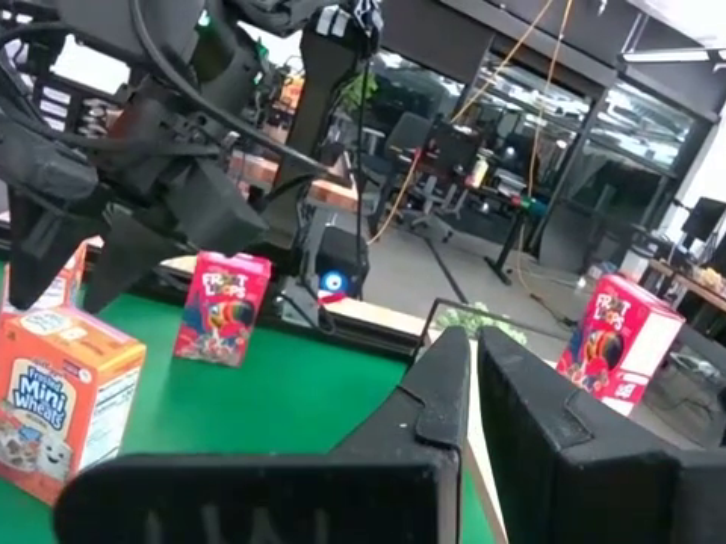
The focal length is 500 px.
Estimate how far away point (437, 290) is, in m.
3.567
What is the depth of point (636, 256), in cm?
473.4
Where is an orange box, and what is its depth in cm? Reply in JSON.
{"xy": [70, 363], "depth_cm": 30.9}
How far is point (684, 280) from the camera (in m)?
3.346
